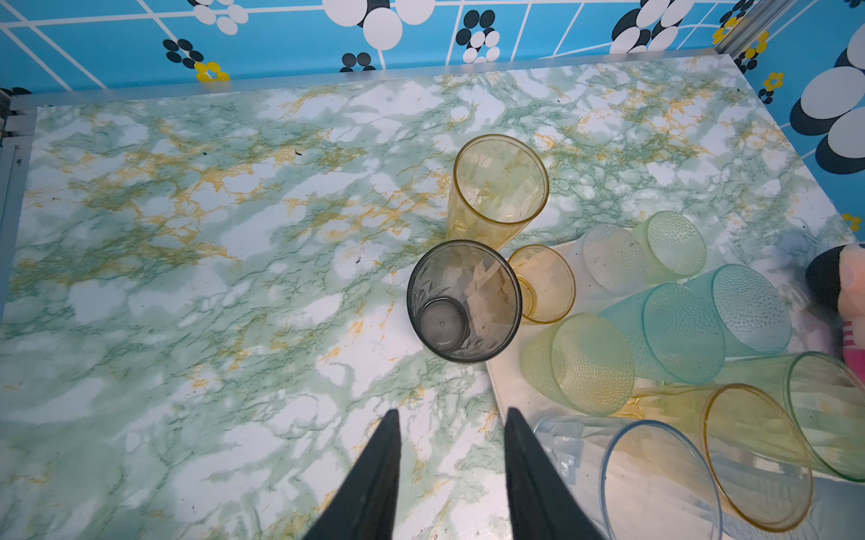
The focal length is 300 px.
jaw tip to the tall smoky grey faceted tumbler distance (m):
0.248
